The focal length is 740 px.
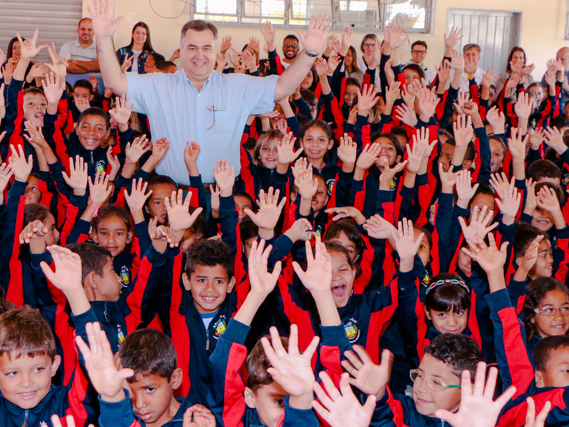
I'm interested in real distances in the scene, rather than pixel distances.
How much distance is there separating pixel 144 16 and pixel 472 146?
6.14 meters

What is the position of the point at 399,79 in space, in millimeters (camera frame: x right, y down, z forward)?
(1095, -1287, 7243)

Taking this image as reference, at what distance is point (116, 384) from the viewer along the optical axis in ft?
6.26

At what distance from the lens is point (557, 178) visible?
517 centimetres

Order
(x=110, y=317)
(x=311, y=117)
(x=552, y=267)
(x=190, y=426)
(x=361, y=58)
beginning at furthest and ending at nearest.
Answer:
(x=361, y=58)
(x=311, y=117)
(x=552, y=267)
(x=110, y=317)
(x=190, y=426)

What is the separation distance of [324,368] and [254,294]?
438mm

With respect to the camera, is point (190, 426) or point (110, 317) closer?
point (190, 426)

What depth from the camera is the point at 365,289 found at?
13.1 ft

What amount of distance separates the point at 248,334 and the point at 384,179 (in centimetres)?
155

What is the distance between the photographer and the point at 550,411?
8.07 ft

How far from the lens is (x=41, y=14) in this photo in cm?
1034

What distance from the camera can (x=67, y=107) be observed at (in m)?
6.23

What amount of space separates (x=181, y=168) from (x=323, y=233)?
92cm

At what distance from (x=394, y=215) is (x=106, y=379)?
2.84 meters

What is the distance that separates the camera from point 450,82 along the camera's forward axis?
23.3ft

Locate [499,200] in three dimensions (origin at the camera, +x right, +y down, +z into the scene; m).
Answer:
(1.12, -0.07, 3.97)

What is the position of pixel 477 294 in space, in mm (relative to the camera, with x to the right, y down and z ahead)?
(853, 361, 3385)

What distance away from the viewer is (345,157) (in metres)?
4.65

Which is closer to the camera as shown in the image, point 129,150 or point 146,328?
point 146,328

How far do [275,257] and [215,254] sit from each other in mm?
346

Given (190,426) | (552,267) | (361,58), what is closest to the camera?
(190,426)

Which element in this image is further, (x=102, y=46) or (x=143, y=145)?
(x=143, y=145)

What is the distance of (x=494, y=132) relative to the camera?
617 centimetres
